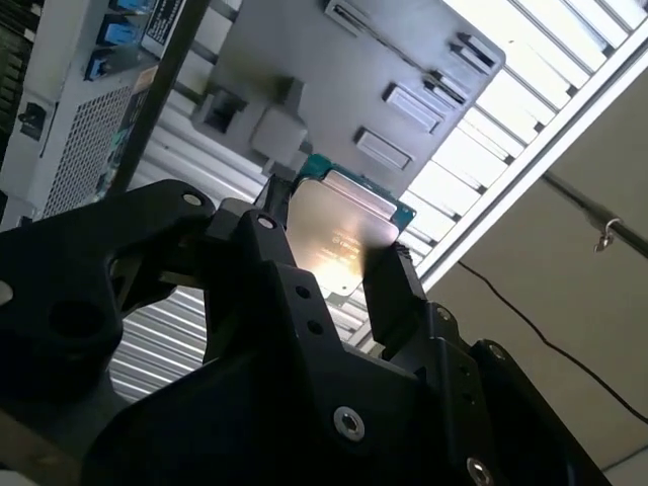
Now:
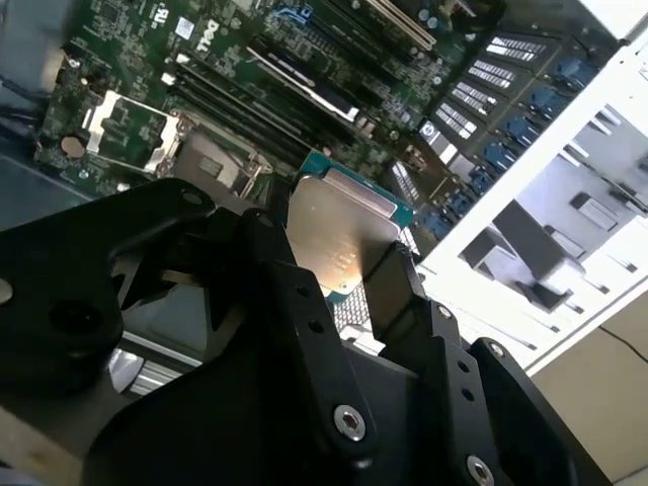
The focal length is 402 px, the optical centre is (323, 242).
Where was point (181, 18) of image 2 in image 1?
out of view
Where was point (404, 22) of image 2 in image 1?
out of view
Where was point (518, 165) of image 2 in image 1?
out of view
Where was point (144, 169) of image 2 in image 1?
out of view
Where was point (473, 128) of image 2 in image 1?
out of view
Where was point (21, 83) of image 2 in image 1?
out of view
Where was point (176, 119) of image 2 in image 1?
out of view
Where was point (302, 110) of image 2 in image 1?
out of view
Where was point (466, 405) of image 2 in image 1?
on the gripper
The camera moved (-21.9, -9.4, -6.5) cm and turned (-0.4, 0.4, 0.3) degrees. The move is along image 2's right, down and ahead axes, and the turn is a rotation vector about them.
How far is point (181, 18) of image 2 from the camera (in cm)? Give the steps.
In image 1: out of view, so can't triangulate
Depth ≈ 32.0 cm
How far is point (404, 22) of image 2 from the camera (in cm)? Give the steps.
In image 1: out of view, so can't triangulate
Depth ≈ 31.4 cm
